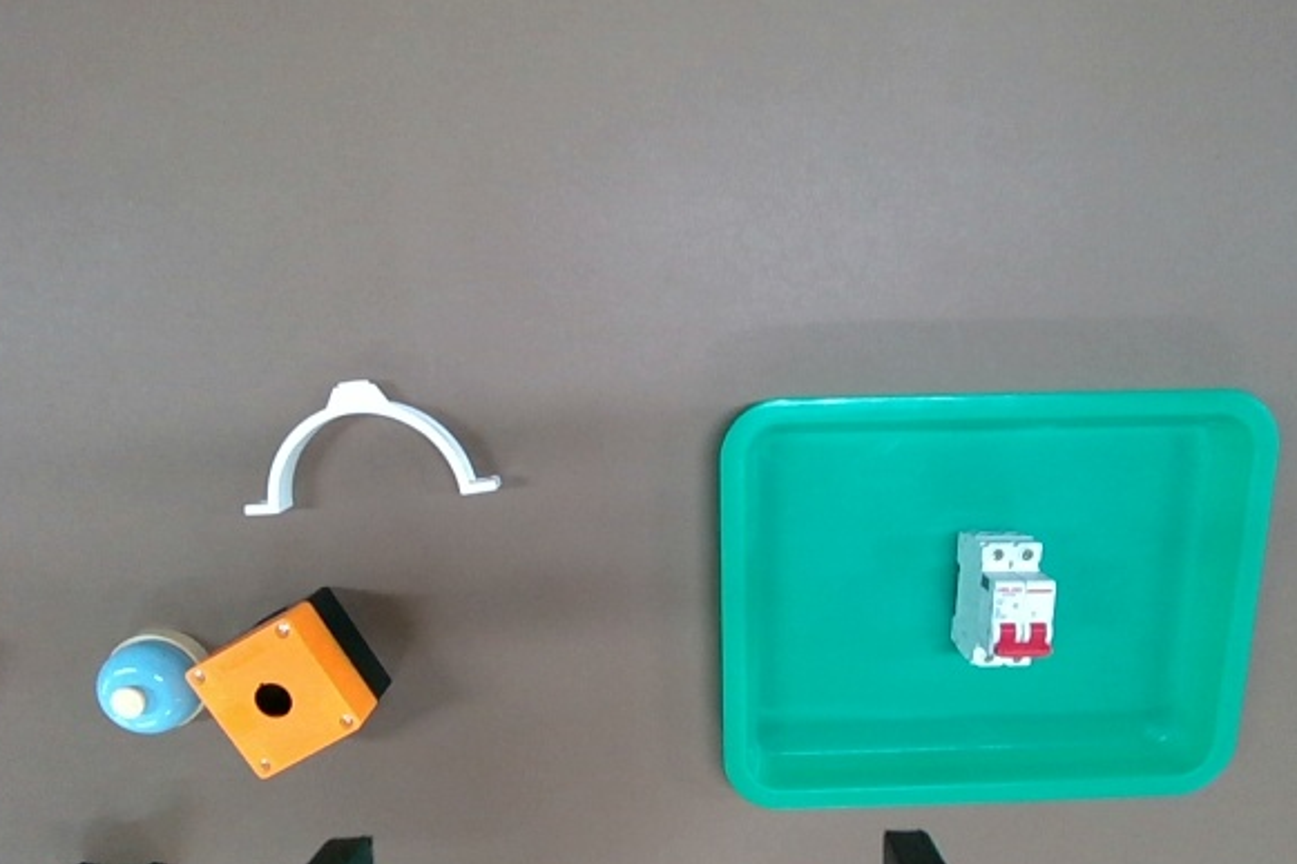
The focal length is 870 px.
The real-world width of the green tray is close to 13.2 inches.
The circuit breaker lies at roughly 19.2 inches from the camera.
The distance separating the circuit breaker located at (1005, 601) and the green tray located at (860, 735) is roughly 5.7 inches.
